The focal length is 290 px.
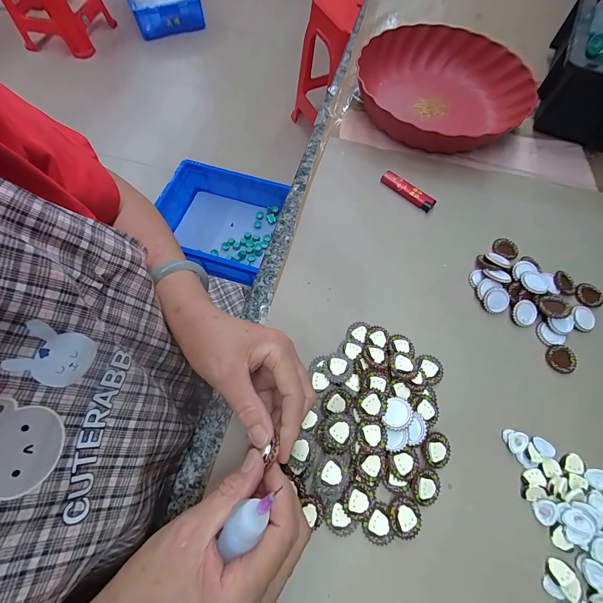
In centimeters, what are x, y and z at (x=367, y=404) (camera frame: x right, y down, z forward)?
(5.7, 8.8, 25.0)

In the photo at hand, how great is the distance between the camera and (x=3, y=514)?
14.2 cm

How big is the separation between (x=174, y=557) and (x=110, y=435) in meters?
0.081

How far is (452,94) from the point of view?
497mm

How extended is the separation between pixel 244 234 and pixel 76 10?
2.039 m

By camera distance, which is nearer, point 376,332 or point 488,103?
point 376,332

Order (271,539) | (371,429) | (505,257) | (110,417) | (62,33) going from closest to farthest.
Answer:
(271,539)
(110,417)
(371,429)
(505,257)
(62,33)

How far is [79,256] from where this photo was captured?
18.4 cm

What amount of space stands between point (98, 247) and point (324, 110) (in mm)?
400

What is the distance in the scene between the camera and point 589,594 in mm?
227

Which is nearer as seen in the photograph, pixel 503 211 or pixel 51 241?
pixel 51 241

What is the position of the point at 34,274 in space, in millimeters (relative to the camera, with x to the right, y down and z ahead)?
(-146, -15, 159)

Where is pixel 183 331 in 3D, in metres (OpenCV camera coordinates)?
(-0.090, 0.023, 0.220)

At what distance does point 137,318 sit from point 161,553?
14.5 cm

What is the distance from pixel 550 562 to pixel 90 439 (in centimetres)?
35.9

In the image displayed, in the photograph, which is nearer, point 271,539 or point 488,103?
point 271,539

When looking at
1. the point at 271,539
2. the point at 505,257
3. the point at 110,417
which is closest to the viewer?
the point at 271,539

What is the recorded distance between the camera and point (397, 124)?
0.385 metres

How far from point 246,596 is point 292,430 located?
8.4 cm

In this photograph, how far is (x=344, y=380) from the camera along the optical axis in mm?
271

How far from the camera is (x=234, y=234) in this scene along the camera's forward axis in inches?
49.74

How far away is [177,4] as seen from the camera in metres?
1.891

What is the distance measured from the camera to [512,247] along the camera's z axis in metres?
0.353
